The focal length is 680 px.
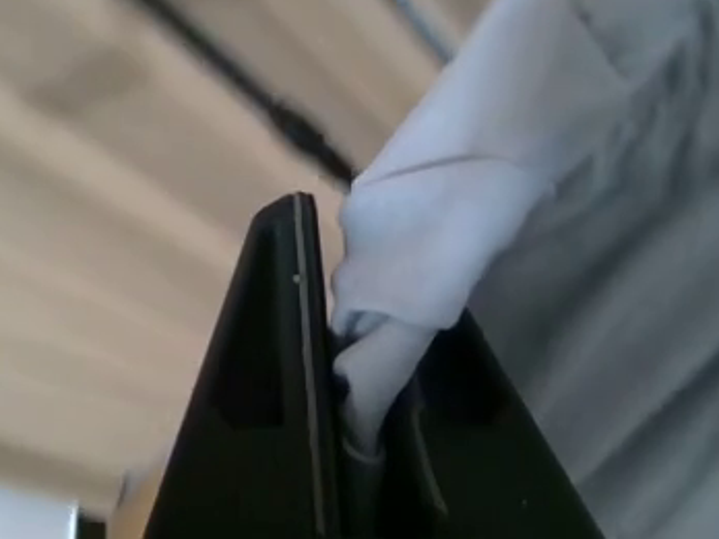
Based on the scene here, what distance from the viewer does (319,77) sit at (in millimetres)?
830

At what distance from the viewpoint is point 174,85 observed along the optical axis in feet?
2.466

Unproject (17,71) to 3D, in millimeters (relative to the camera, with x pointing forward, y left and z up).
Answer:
(687, 370, 215)

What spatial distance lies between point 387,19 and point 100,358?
78.9 centimetres

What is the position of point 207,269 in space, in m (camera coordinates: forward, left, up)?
(1.051, 0.242, 0.001)

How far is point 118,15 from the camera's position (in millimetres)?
657

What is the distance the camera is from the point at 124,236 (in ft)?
3.127

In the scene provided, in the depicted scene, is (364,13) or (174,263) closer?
(364,13)

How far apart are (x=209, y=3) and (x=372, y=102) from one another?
0.859ft

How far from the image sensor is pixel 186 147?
0.845 metres

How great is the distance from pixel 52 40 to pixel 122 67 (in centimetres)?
8.1

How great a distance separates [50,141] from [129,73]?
132 millimetres

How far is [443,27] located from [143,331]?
0.701 metres

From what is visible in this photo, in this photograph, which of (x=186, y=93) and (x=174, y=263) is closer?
(x=186, y=93)

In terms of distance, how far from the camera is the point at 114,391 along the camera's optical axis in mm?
1284

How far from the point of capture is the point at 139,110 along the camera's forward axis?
0.785 m

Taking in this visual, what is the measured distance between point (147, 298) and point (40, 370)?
0.299m

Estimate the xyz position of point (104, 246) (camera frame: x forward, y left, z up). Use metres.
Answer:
(0.953, 0.374, 0.034)

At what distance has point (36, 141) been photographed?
0.779m

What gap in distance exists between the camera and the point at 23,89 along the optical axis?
70.2 centimetres
